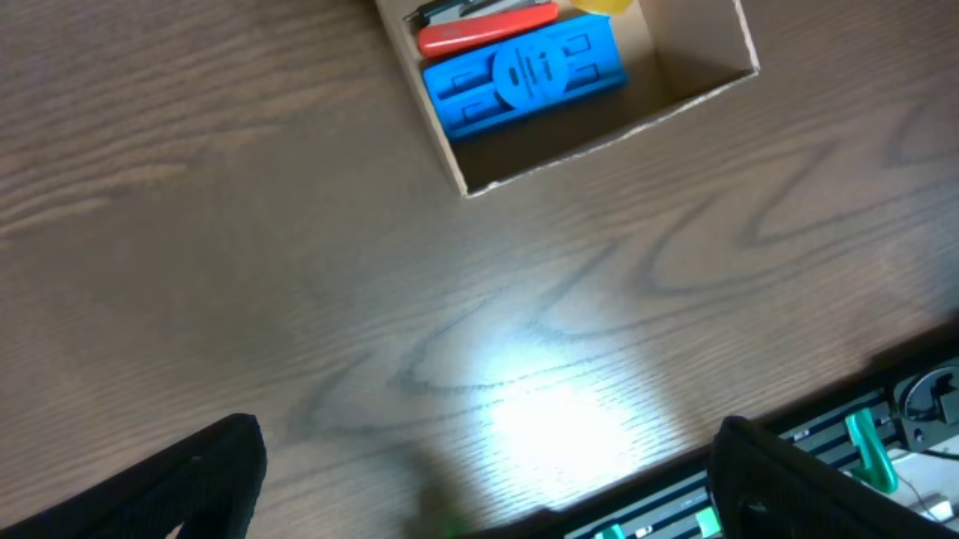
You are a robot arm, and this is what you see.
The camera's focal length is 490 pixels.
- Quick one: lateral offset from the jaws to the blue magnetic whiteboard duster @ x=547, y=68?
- Best guess: 4.5 centimeters to the right.
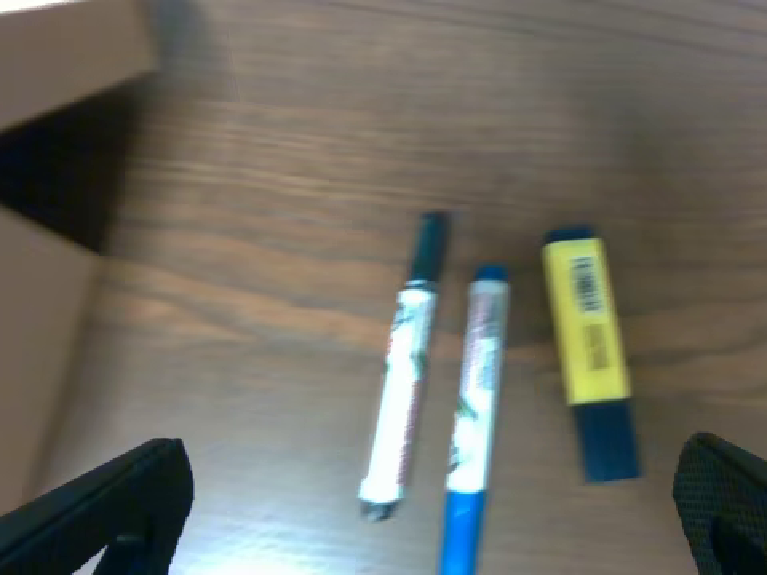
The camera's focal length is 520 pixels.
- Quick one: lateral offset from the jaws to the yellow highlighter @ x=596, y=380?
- Best guess: 7.4 centimeters to the right.
